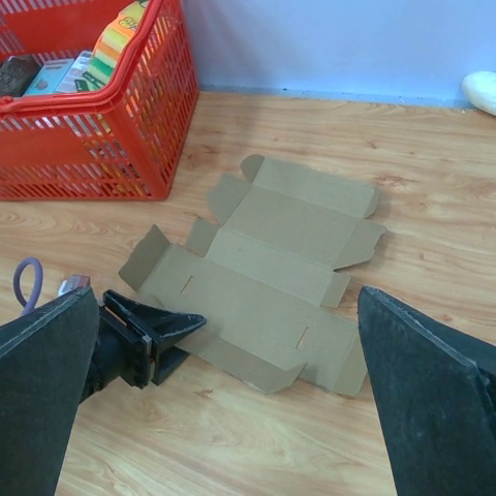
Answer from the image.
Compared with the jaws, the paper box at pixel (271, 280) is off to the right.
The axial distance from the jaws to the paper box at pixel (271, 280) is 25.7 centimeters.
